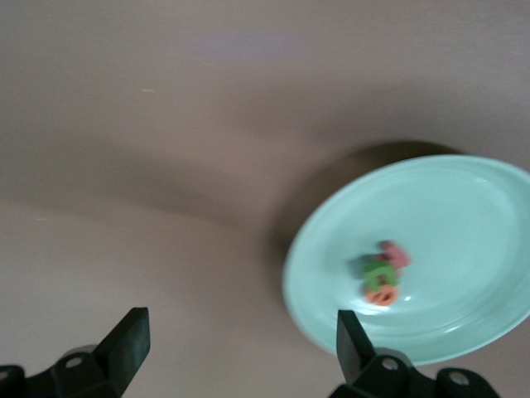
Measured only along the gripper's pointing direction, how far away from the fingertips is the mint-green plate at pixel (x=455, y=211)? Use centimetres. Moving straight along its axis, the tool tip reaches the level of the mint-green plate at pixel (x=455, y=211) after 7.4 centimetres.
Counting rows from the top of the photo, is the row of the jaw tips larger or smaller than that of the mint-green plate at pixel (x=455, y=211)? The row number is larger for the jaw tips.
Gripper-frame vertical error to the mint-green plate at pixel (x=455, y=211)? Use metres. The up/down offset of the mint-green plate at pixel (x=455, y=211) from the tool axis, in the gripper's frame, is 0.043 metres up.
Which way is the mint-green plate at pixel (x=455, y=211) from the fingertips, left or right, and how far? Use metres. Compared with the fingertips, the mint-green plate at pixel (x=455, y=211) sits off to the side by 0.150 metres to the right.
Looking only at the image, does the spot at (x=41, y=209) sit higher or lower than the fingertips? The spot at (x=41, y=209) is higher in the image.
